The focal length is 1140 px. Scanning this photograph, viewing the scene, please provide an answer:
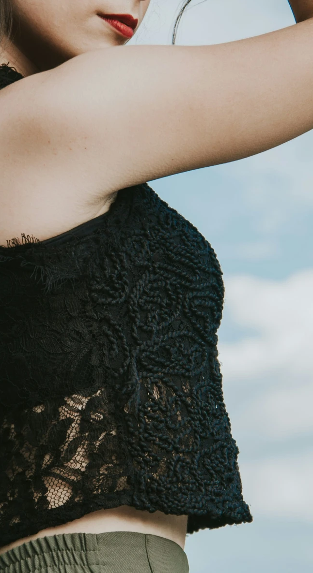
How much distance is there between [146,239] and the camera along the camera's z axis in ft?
4.58

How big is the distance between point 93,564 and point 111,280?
0.33m

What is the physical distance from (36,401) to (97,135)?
314 mm

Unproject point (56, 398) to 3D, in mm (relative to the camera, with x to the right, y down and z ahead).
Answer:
(-112, 126, 1276)

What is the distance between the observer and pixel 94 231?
4.44 feet

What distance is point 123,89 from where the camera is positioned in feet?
4.38

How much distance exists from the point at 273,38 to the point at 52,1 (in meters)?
0.41

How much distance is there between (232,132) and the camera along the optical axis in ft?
4.60

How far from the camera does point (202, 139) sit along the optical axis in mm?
1389

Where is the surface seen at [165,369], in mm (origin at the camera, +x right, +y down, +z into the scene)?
(10, 97, 1333)

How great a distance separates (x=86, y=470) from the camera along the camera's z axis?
125 cm

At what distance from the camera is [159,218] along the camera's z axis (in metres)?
1.45

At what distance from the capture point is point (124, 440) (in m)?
1.27

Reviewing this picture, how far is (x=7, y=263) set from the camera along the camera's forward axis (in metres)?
1.33

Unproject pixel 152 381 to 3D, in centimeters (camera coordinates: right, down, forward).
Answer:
(0, 11, 131)

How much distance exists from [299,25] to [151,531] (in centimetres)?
66

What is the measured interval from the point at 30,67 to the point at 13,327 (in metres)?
0.58

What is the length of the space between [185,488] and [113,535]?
105mm
